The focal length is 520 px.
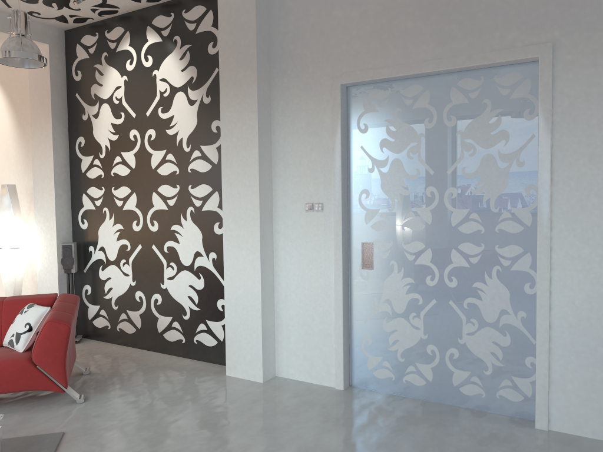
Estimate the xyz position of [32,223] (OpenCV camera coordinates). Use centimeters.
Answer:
(-330, -3, 641)

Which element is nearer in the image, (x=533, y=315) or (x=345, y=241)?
(x=533, y=315)

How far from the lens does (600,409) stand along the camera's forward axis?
333 cm

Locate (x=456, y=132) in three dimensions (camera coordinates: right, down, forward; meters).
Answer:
(1.12, -0.68, 3.80)

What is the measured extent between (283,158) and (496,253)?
1.89 meters

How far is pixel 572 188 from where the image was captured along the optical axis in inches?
132

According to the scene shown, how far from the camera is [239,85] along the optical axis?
14.5 ft

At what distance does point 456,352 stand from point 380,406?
2.29 feet

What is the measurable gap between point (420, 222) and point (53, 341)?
9.62ft

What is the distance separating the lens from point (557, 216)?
3401 mm

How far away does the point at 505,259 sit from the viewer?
367cm

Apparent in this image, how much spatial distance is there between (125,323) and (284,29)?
3.46 m

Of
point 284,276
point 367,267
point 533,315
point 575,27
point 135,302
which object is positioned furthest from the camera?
point 135,302

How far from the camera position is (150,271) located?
5.39 meters

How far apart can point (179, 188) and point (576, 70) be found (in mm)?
3498

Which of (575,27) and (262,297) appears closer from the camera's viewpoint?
(575,27)

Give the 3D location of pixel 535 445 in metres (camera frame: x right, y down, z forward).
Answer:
(1.47, 1.38, 3.28)

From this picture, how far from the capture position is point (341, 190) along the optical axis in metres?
4.18

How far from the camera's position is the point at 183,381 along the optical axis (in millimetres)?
4525

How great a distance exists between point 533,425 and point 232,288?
8.34 ft

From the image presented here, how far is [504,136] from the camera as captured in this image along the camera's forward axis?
11.9 feet

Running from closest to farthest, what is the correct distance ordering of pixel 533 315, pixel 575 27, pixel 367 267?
pixel 575 27, pixel 533 315, pixel 367 267

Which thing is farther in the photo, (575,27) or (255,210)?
(255,210)
